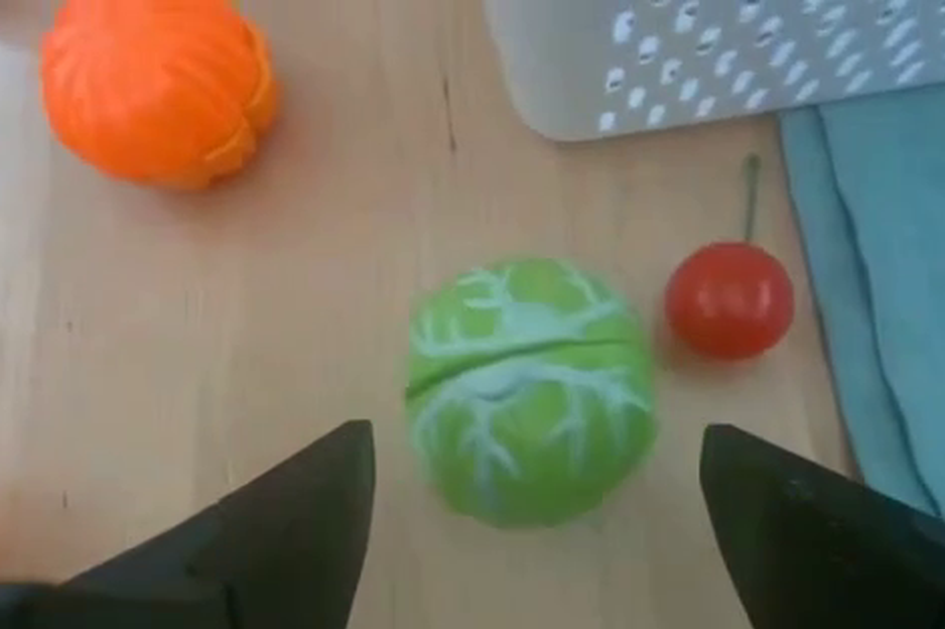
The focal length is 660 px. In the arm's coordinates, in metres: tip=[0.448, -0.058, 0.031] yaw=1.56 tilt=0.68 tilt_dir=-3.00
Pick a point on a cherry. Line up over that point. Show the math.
Cherry: at (730, 303)
Going straight down, the gripper lands at: (535, 467)
Offset right in the picture ≈ 0.040 m
Offset up in the picture ≈ 0.035 m
Picture right, in the arm's axes = (cos(yaw), sin(yaw)) = (cos(1.56), sin(1.56)) = (0.011, 1.000)
Picture up, in the arm's axes = (-sin(yaw), cos(yaw)) = (-1.000, 0.011)
Move = offset right × picture right + offset up × picture up = 0.040 × (0.011, 1.000) + 0.035 × (-1.000, 0.011) = (-0.035, 0.040) m
Target = tip + move = (0.448, -0.058) + (-0.035, 0.040) = (0.413, -0.018) m
Distance to move = √((-0.035)² + 0.040²) = 0.053 m
Already lined up (within 0.02 m)? 0.053 ≥ 0.02, so no
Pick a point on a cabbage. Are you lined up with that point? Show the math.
Cabbage: at (530, 388)
Going straight down, the gripper lands at: (535, 467)
Offset right in the picture ≈ 0.000 m
Offset up in the picture ≈ 0.013 m
Picture right, in the arm's axes = (cos(yaw), sin(yaw)) = (cos(1.56), sin(1.56)) = (0.011, 1.000)
Picture up, in the arm's axes = (-sin(yaw), cos(yaw)) = (-1.000, 0.011)
Move = offset right × picture right + offset up × picture up = 0.000 × (0.011, 1.000) + 0.013 × (-1.000, 0.011) = (-0.013, 0.000) m
Target = tip + move = (0.448, -0.058) + (-0.013, 0.000) = (0.435, -0.058) m
Distance to move = √((-0.013)² + 0.000²) = 0.013 m
Lined up (within 0.02 m)? 0.013 < 0.02, so yes
